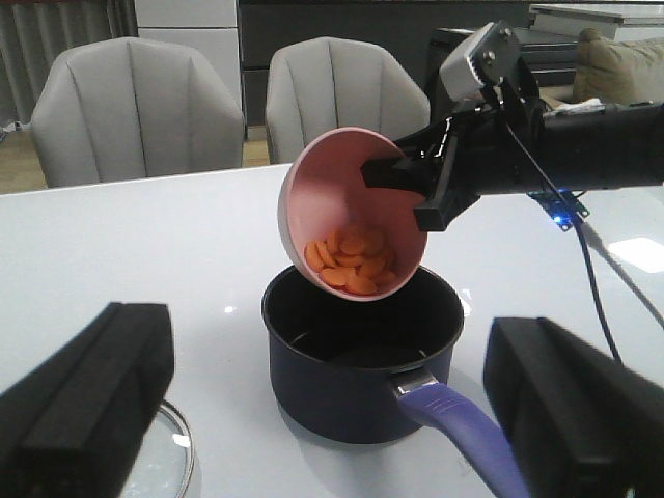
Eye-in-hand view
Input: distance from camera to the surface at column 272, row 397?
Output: 451 mm or so.
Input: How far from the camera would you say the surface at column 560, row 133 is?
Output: I'd estimate 336 mm.
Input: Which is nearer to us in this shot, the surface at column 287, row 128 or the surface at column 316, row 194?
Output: I'd say the surface at column 316, row 194.
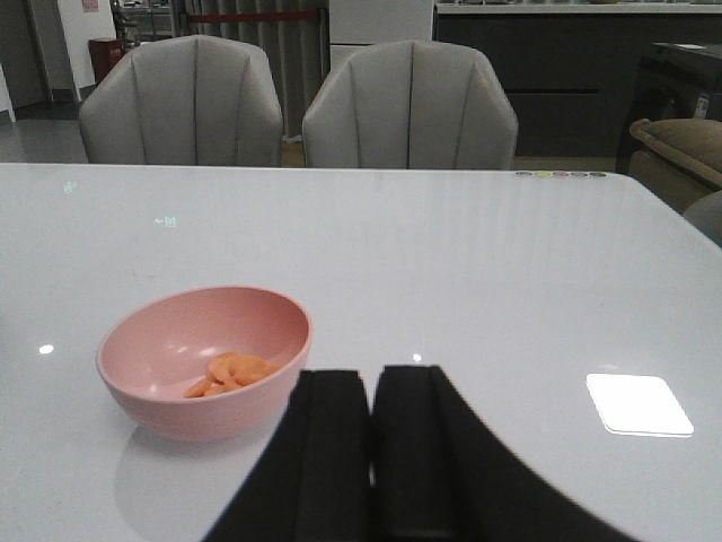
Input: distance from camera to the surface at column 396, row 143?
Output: 1340 mm or so.
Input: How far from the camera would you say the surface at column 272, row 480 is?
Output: I'd estimate 84 mm.
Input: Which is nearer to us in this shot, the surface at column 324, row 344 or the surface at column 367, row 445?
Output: I'd say the surface at column 367, row 445.
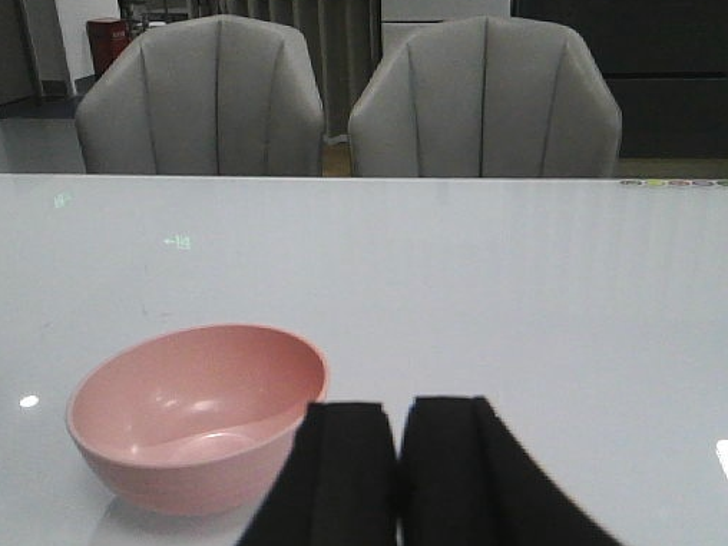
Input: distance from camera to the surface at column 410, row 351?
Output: 523 mm or so.
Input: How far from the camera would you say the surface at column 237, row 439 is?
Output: I'd estimate 427 mm.
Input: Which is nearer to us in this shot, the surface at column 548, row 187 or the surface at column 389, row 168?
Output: I'd say the surface at column 548, row 187.
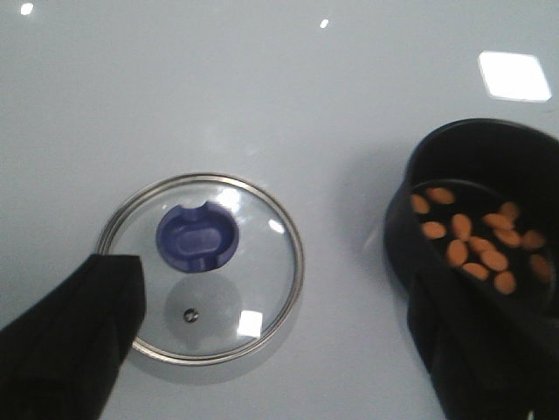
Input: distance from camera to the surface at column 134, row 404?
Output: 310 mm or so.
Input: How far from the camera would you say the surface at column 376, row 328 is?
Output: I'd estimate 353 mm.
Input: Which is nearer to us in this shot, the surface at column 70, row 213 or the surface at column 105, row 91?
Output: I'd say the surface at column 70, row 213.
